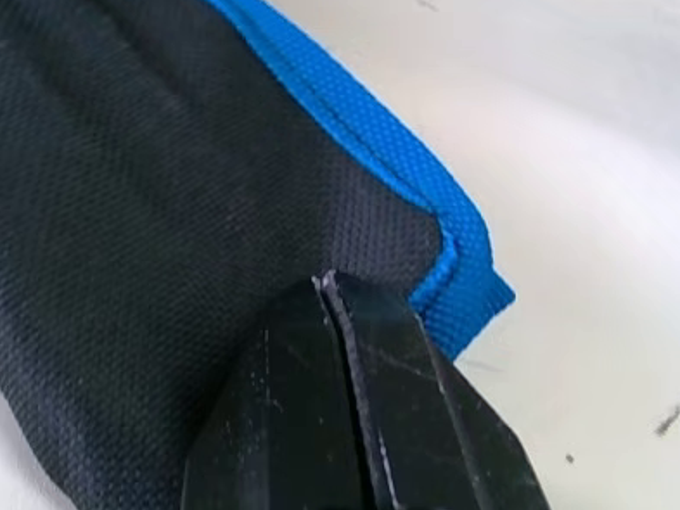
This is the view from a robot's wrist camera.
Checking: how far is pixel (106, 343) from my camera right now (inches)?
approx. 3.2 inches

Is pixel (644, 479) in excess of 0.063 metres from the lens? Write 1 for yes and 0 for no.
1

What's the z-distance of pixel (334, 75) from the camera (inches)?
approx. 4.7 inches

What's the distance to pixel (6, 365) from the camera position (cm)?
approx. 7.9 centimetres

